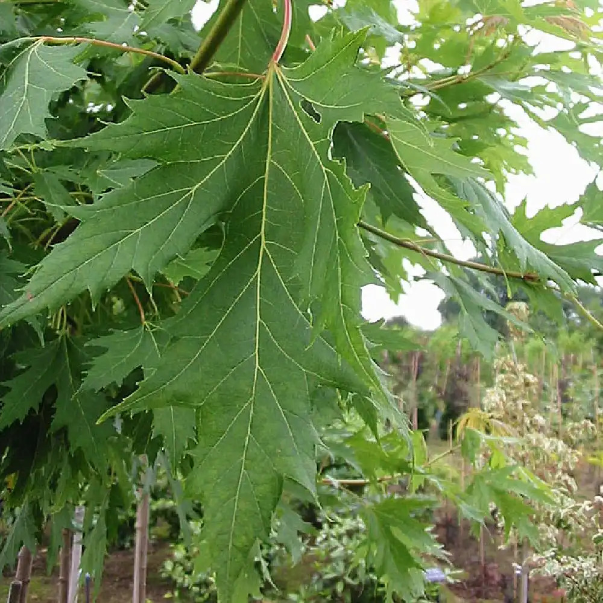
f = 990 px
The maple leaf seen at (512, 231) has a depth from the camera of 51.2 centimeters.
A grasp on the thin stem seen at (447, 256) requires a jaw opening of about 0.4 centimeters.
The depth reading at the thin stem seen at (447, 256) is 58.5 centimeters.
